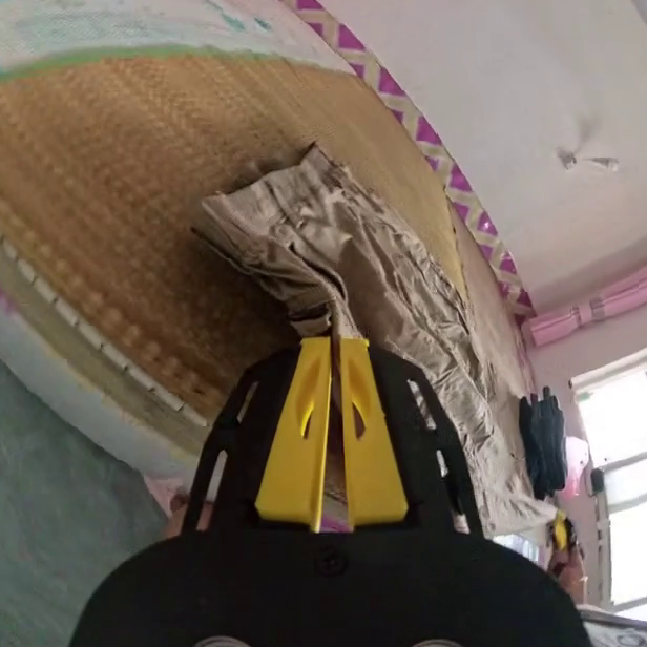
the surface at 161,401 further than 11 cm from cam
yes

